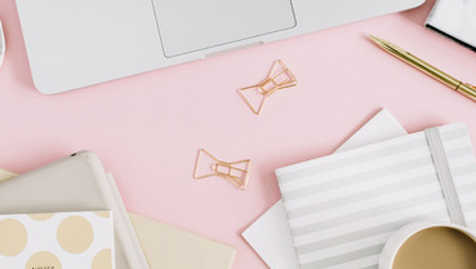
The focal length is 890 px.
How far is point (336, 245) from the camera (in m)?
0.690
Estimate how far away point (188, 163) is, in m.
0.708
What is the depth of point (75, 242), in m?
0.674
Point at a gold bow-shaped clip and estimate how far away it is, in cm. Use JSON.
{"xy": [267, 87], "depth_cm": 70.6}
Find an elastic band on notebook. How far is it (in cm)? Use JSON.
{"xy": [461, 220], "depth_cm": 68.5}
